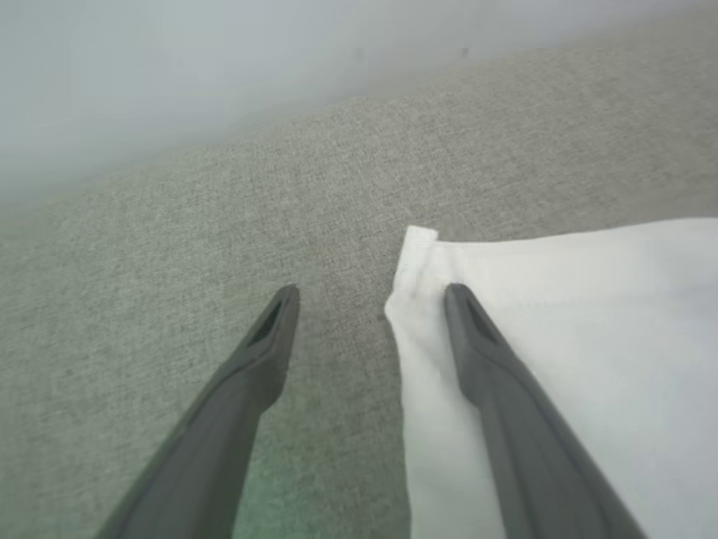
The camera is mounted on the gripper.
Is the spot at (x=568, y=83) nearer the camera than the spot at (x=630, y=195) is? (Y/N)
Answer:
N
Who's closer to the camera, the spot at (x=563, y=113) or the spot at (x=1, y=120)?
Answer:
the spot at (x=563, y=113)
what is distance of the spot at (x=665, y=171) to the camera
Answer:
4.7 inches
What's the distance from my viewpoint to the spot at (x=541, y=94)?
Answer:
5.7 inches
